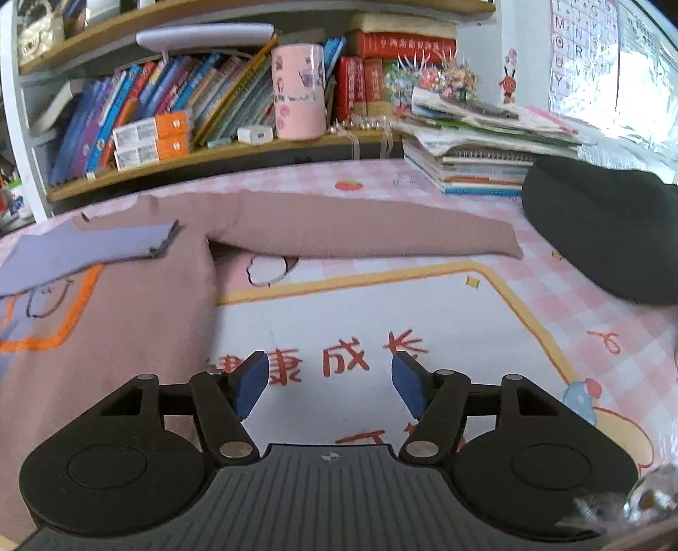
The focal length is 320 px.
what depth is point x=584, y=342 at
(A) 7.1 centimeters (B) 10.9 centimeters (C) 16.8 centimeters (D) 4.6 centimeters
(C)

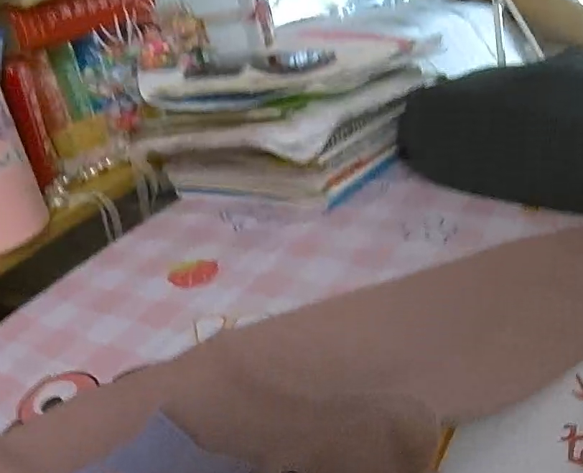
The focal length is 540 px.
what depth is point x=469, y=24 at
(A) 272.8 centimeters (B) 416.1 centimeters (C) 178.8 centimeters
(C)

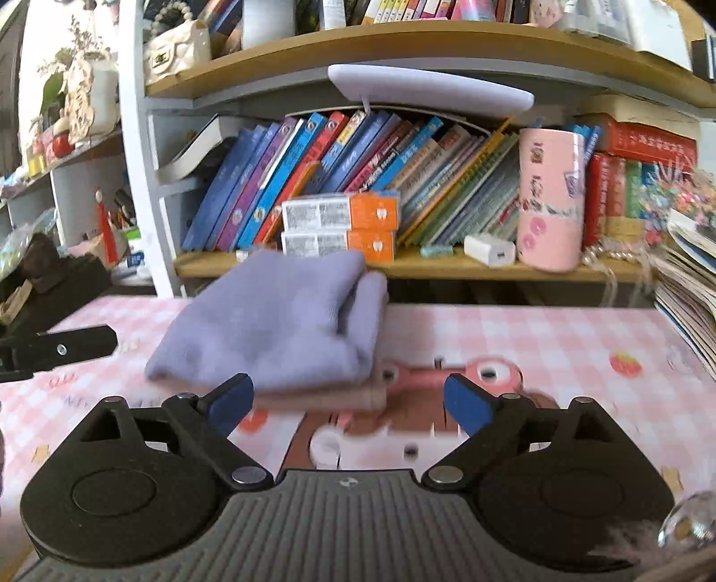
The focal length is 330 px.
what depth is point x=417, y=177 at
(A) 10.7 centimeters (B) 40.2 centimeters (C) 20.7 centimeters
(B)

